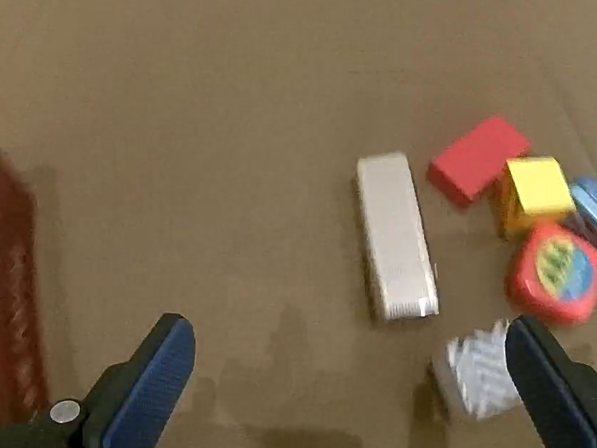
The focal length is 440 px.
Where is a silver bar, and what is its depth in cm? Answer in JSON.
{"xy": [397, 237], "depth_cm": 19.2}
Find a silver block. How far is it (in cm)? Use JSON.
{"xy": [474, 370], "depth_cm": 14.4}
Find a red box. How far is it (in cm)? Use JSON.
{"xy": [479, 161], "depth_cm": 21.8}
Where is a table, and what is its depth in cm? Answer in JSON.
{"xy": [225, 71], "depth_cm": 26.1}
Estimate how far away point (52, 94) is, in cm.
24.9
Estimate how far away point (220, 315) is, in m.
0.180
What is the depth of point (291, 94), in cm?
25.2
